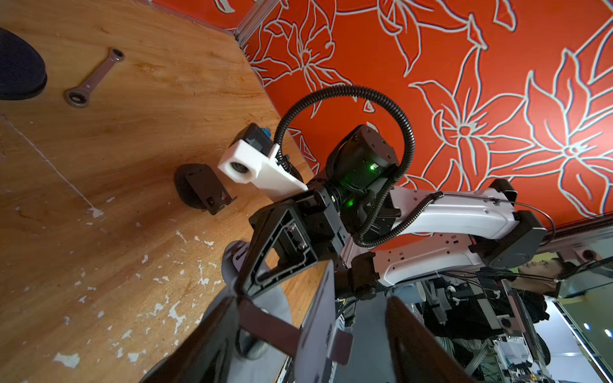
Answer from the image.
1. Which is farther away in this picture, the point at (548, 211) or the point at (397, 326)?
the point at (548, 211)
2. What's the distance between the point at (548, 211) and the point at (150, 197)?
~95.4 cm
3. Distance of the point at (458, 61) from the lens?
~57.4 cm
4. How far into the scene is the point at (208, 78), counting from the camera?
~52.7 cm
